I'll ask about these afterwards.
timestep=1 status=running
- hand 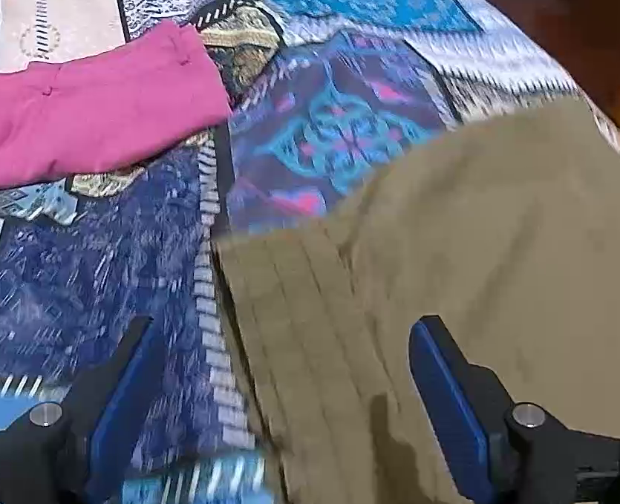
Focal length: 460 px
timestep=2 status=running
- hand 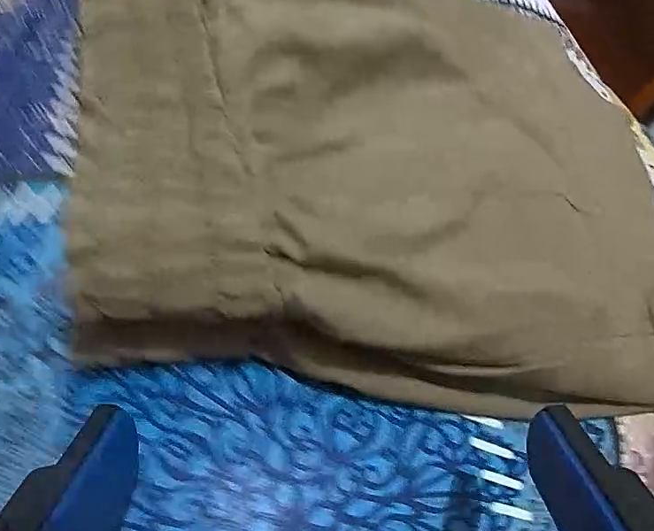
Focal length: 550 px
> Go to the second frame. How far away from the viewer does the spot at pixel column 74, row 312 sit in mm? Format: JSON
{"estimate_mm": 142}
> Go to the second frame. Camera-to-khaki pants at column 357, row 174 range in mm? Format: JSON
{"estimate_mm": 185}
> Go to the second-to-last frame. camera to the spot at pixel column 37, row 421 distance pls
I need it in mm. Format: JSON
{"estimate_mm": 69}
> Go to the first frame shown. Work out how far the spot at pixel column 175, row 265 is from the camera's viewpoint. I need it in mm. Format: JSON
{"estimate_mm": 260}
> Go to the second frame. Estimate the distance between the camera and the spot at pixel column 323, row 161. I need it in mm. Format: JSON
{"estimate_mm": 186}
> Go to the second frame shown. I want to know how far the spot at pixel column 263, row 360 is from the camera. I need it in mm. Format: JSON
{"estimate_mm": 149}
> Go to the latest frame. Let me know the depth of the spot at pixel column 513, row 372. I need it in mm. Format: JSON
{"estimate_mm": 162}
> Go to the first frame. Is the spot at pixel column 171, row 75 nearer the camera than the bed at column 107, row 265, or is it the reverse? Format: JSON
{"estimate": "bed at column 107, row 265"}
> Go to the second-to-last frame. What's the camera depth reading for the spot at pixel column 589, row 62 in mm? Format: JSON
{"estimate_mm": 1555}
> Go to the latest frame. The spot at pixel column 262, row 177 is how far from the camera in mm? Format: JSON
{"estimate_mm": 172}
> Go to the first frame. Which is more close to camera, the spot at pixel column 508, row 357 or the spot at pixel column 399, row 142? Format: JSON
{"estimate": "spot at pixel column 508, row 357"}
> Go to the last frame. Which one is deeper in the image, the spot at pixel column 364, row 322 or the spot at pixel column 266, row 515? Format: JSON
{"estimate": "spot at pixel column 364, row 322"}
